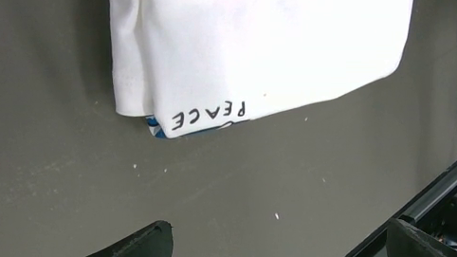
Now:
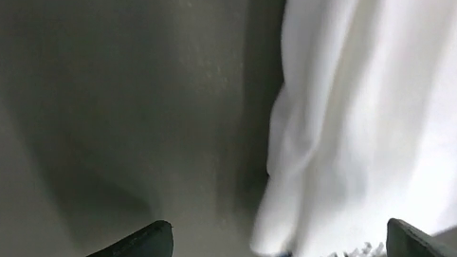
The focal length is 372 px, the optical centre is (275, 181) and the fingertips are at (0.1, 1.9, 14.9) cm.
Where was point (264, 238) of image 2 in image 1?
[123, 99]
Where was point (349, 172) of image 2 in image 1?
[174, 22]
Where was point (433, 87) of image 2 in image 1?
out of view
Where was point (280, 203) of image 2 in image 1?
[124, 61]
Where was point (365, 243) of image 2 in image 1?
[226, 102]
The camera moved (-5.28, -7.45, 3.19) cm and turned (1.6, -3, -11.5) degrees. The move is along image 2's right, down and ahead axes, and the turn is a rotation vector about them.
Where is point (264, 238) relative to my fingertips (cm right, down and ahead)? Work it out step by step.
Same point in image 1: (123, 99)
Lens distortion: small
With the camera's turn undone = (123, 99) rotated by (-1.6, 3, 11.5) degrees = (164, 85)
Parallax in y = 85 - 238 = -153 px
Pixels from centre = 85 - 181 = -96 px
Depth = (focal length * move down - pixels from centre * move ahead) / parallax = (372 * (-7.45) - (-96) * 3.19) / (-153) = (-2771.4 - (-306.24)) / (-153) = -2465.16 / (-153) = 16.1 cm
Right of the camera = (x - centre x) * depth / focal length = (264 - 275) * 16.1 / 372 = -0.5 cm
Down from the camera = (y - centre y) * depth / focal length = (238 - 181) * 16.1 / 372 = 2.5 cm
Offset = (right, down, depth) - fingertips = (-0.5, 2.5, 16.1) - (0.1, 1.9, 14.9) = (-0.6, 0.6, 1.2) cm
If I closed now, would that point be between the fingertips? maybe
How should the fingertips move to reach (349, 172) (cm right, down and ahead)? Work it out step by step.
Same point in image 1: (174, 22)
Lens distortion: small
With the camera's turn undone = (174, 22) rotated by (-1.6, 3, 11.5) degrees = (227, 21)
Parallax in y = 21 - 172 = -151 px
Pixels from centre = 21 - 181 = -160 px
Depth = (focal length * move down - pixels from centre * move ahead) / parallax = (372 * (-7.45) - (-160) * 3.19) / (-151) = (-2771.4 - (-510.4)) / (-151) = -2261 / (-151) = 15.0 cm
Right of the camera = (x - centre x) * depth / focal length = (349 - 275) * 15.0 / 372 = 3.0 cm
Down from the camera = (y - centre y) * depth / focal length = (172 - 181) * 15.0 / 372 = -0.4 cm
Offset = (right, down, depth) - fingertips = (3.0, -0.4, 15.0) - (0.1, 1.9, 14.9) = (2.9, -2.3, 0.1) cm
If I closed now, would that point be between the fingertips? no
